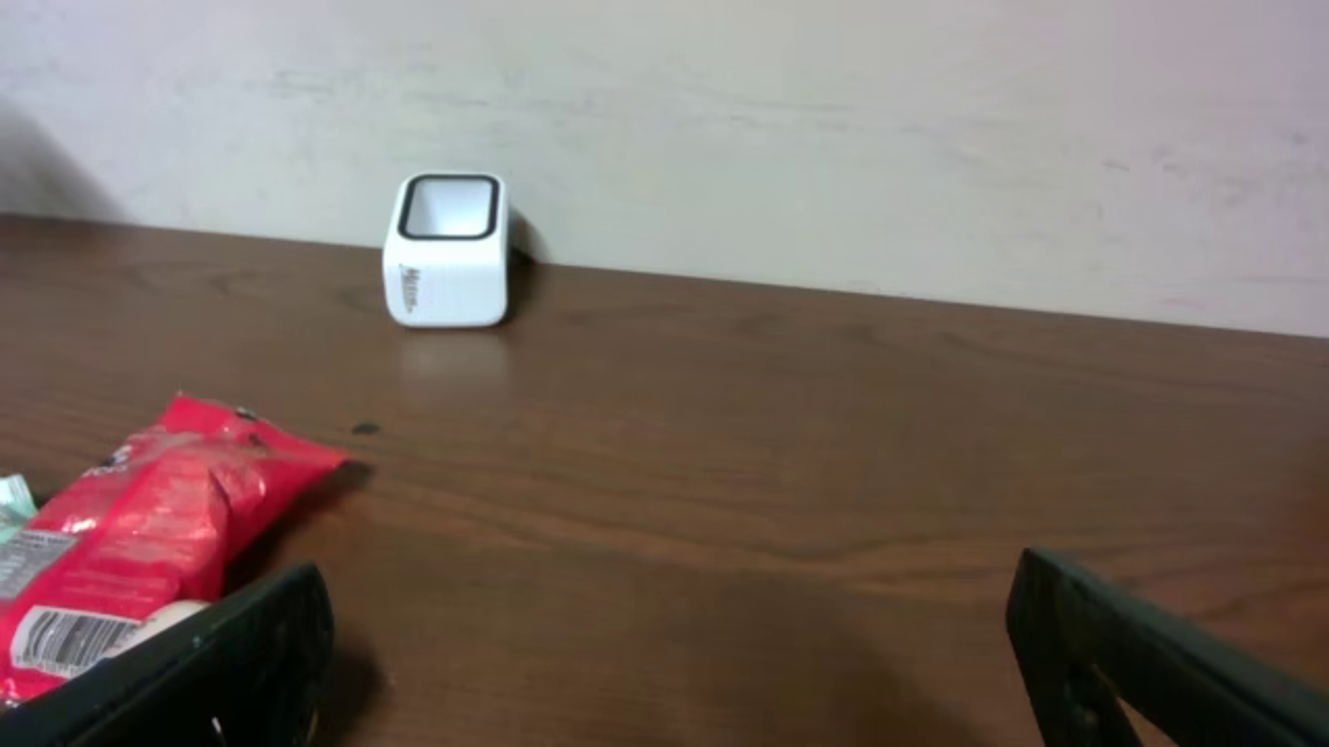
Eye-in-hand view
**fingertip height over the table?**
16.4 centimetres

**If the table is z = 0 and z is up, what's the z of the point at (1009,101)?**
16.5 centimetres

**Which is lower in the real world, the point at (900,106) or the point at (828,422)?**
the point at (828,422)

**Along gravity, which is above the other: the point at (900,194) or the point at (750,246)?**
the point at (900,194)

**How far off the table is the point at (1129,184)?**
11.3 centimetres

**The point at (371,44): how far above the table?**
17.6 centimetres

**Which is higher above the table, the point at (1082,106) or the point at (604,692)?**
the point at (1082,106)

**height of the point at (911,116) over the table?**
14.9 centimetres

